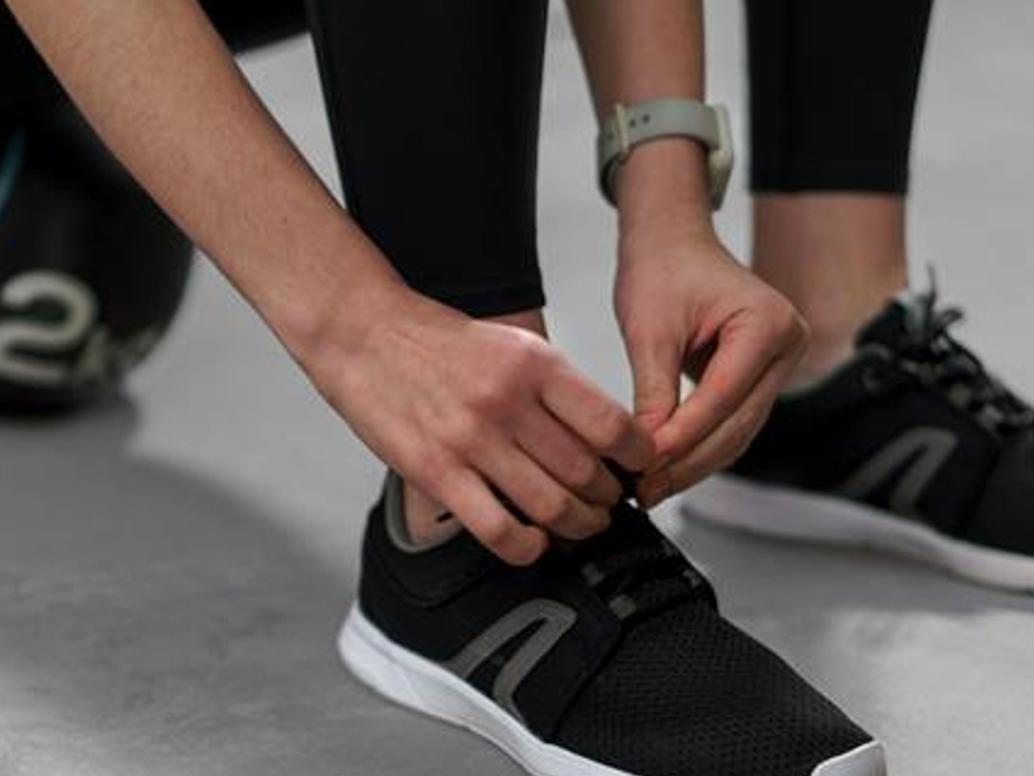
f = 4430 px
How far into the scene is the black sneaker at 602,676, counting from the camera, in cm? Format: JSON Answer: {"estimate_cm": 187.9}
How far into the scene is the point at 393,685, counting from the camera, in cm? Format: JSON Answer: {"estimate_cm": 196.6}
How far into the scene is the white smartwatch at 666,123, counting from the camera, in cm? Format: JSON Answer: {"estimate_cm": 193.2}
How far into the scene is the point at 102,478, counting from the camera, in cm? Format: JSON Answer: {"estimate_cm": 225.6}
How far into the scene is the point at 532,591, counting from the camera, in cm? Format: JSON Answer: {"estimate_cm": 190.5}
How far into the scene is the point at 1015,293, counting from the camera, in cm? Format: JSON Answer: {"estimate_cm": 257.1}
